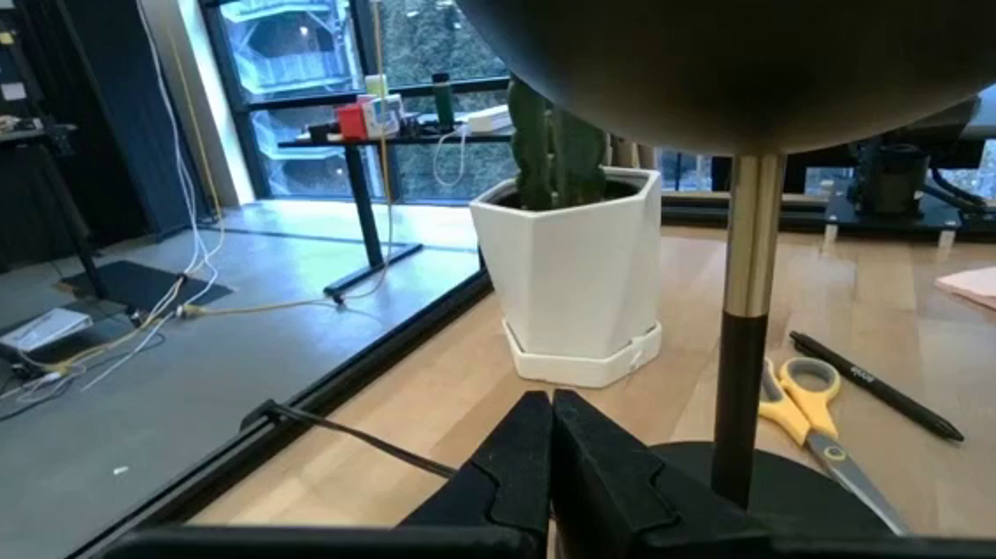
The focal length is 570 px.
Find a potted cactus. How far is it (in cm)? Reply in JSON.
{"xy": [569, 218], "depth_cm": 37.1}
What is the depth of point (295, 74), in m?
4.098
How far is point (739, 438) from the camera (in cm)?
21.8
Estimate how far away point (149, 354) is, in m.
2.628
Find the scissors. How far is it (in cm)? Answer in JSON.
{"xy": [795, 405], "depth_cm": 37.3}
